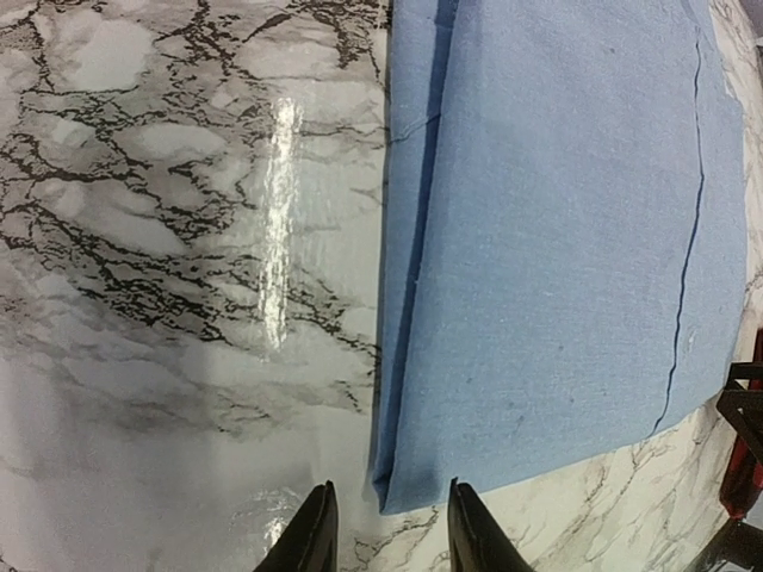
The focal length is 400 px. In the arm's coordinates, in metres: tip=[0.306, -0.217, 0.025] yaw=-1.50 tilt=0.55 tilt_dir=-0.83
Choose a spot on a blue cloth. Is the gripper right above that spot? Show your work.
Blue cloth: at (565, 243)
Going straight down, the gripper lands at: (364, 470)
Gap right in the picture ~ 0.074 m
Gap up in the picture ~ 0.066 m
Picture right, in the arm's axes = (cos(yaw), sin(yaw)) = (cos(-1.50), sin(-1.50)) = (0.071, -0.997)
Picture up, in the arm's axes = (-sin(yaw), cos(yaw)) = (0.997, 0.071)
Move = gap right * picture right + gap up * picture up = 0.074 * (0.071, -0.997) + 0.066 * (0.997, 0.071) = (0.071, -0.069) m
Target = tip + move = (0.306, -0.217) + (0.071, -0.069) = (0.377, -0.286) m
Length of the move = sqrt(0.071**2 + (-0.069)**2) = 0.099 m
Lined up (within 0.02 m)? 0.099 >= 0.02, so no
